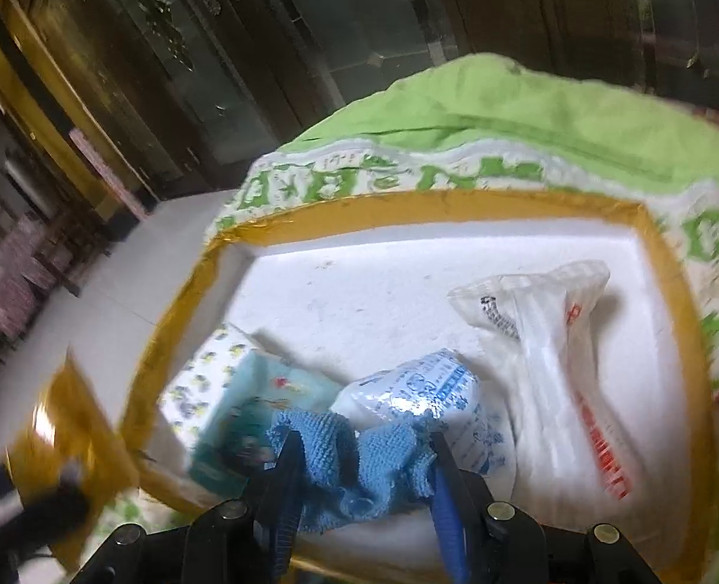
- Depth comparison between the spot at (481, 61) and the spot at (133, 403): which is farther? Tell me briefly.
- Probably the spot at (481, 61).
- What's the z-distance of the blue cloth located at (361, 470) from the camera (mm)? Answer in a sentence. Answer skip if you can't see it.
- I'd say 100mm.
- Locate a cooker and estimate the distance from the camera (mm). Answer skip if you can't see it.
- skip
